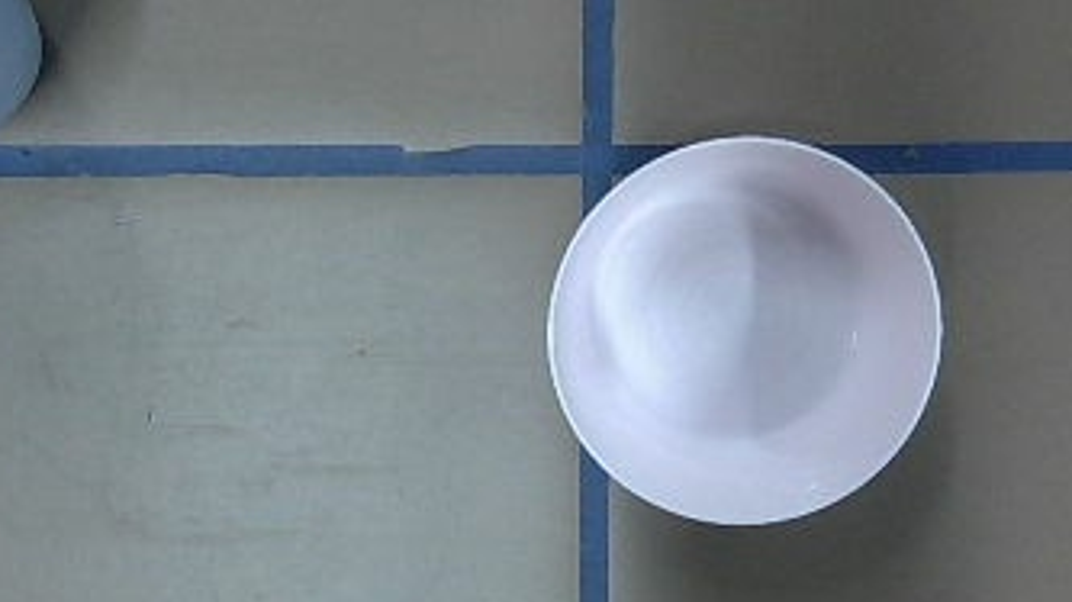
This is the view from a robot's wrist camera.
the pale pink bowl width across: 11.9 centimeters
the pale pink bowl depth from viewpoint: 49.0 centimeters
